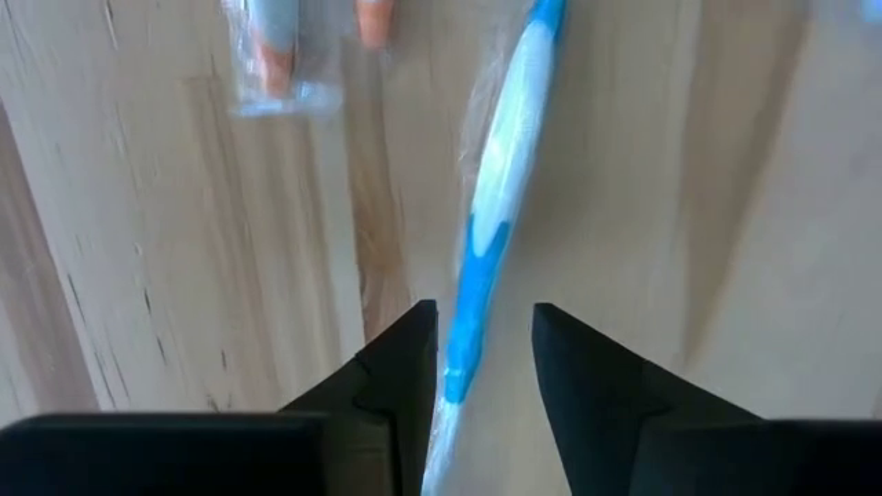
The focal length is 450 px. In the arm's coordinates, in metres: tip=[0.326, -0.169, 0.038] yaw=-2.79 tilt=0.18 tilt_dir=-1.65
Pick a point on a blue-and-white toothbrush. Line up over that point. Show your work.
Blue-and-white toothbrush: at (499, 164)
Spot straight below the gripper: (471, 300)
Gap right in the image ~ 0.006 m
Gap up in the image ~ 0.040 m
Image right, in the arm's axes = (cos(yaw), sin(yaw)) = (cos(-2.79), sin(-2.79)) = (-0.939, -0.344)
Image up, in the arm's axes = (-sin(yaw), cos(yaw)) = (0.344, -0.939)
Move = gap right * image right + gap up * image up = 0.006 * (-0.939, -0.344) + 0.040 * (0.344, -0.939) = (0.008, -0.040) m
Target = tip + move = (0.326, -0.169) + (0.008, -0.040) = (0.334, -0.209) m
Distance to move = sqrt(0.008**2 + (-0.040)**2) = 0.041 m
Lined up before the move (within 0.02 m)? 0.041 >= 0.02, so no
